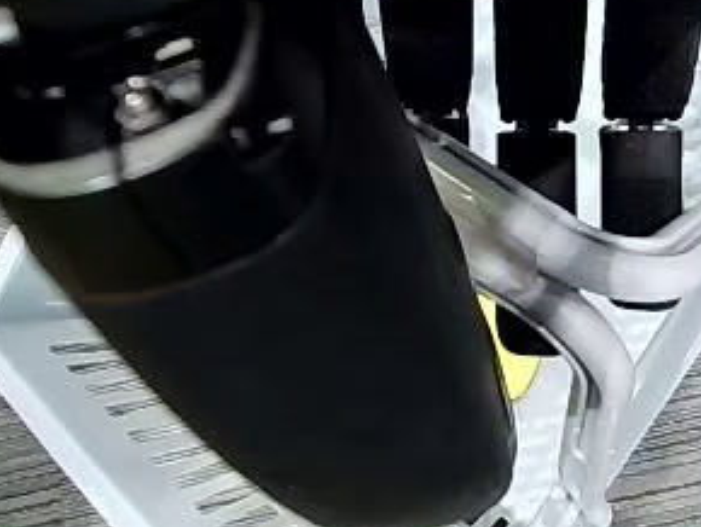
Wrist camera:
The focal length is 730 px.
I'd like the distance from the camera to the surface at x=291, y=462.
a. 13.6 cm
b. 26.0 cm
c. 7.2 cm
c
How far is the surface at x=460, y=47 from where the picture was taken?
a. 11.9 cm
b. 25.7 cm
a
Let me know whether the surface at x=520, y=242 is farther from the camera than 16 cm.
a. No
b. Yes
a
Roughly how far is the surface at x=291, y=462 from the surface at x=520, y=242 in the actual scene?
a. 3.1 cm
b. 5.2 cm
b
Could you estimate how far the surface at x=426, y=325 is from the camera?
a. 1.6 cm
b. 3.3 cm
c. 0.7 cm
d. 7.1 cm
d
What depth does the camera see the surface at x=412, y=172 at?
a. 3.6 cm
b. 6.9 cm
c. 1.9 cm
b
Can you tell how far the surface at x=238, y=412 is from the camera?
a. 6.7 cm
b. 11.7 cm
a
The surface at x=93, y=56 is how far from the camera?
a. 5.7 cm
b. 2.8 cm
a
